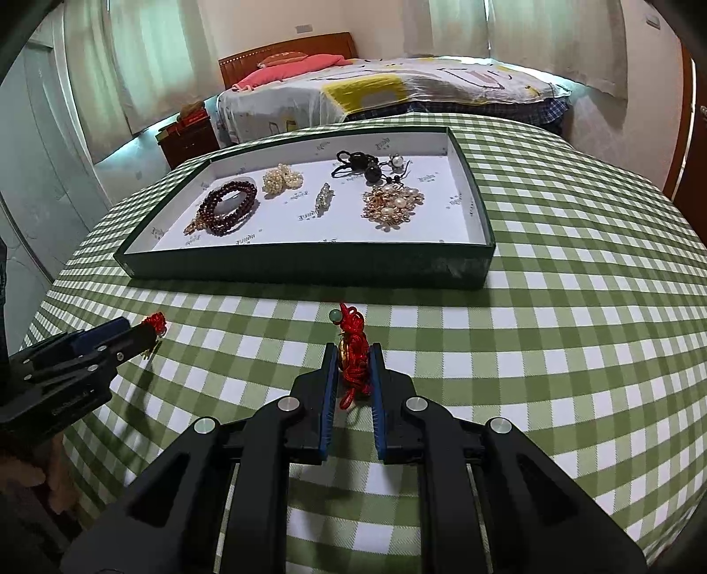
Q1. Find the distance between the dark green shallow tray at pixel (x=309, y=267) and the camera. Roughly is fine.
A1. 16 cm

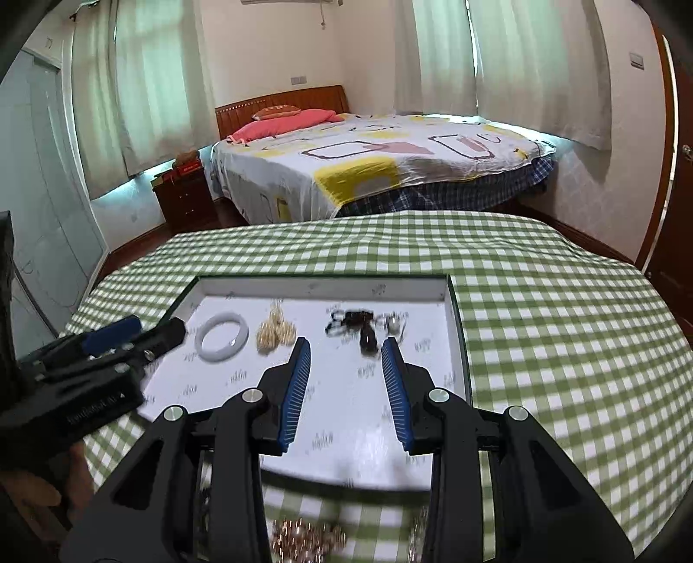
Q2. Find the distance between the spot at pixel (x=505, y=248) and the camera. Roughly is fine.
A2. 34 cm

